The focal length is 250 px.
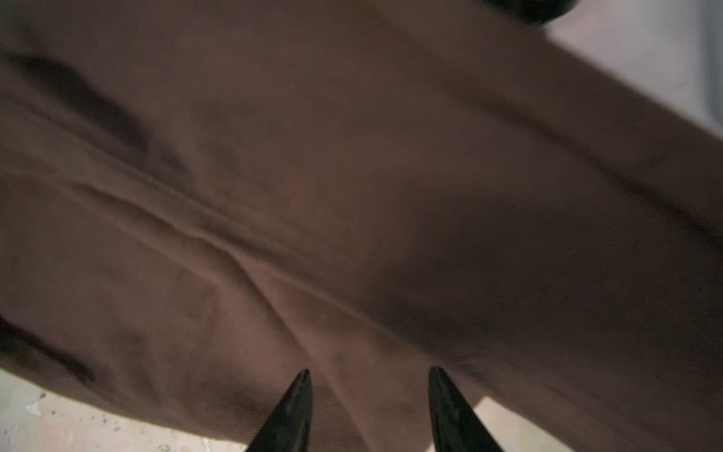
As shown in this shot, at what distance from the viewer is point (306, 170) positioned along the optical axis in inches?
6.01

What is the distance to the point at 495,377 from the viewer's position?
0.146m

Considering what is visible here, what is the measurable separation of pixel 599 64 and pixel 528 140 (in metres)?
0.057

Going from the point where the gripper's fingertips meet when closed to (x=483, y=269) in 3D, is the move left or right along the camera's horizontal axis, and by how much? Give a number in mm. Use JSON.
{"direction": "right", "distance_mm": 69}

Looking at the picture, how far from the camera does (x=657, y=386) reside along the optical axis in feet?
0.461

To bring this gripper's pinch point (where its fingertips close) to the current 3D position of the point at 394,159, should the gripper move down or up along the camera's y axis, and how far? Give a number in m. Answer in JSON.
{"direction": "up", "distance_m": 0.093}

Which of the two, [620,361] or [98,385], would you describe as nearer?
[620,361]

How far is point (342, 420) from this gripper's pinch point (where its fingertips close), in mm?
82

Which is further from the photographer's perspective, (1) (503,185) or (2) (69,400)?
(2) (69,400)

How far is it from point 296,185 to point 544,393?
0.182m

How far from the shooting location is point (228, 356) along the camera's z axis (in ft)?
0.514

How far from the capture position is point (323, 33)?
0.525 ft

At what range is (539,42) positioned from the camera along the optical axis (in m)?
0.149

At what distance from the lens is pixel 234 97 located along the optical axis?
0.157 meters

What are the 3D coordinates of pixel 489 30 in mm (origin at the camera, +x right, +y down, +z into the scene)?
(73, -114, 151)

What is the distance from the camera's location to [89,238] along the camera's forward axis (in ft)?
0.531

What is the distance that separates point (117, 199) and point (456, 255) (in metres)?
0.208

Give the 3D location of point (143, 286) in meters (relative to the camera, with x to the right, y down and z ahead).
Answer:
(-0.141, 0.030, 0.160)

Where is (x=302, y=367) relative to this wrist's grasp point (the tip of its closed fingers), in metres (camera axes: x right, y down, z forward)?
(-0.038, 0.026, 0.061)

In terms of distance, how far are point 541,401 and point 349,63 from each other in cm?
21.9

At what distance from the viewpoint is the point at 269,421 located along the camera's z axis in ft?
0.225

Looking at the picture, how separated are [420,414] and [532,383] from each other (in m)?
0.067

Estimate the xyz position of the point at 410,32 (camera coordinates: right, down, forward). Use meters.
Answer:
(0.027, -0.117, 0.157)

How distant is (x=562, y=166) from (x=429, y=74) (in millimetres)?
94
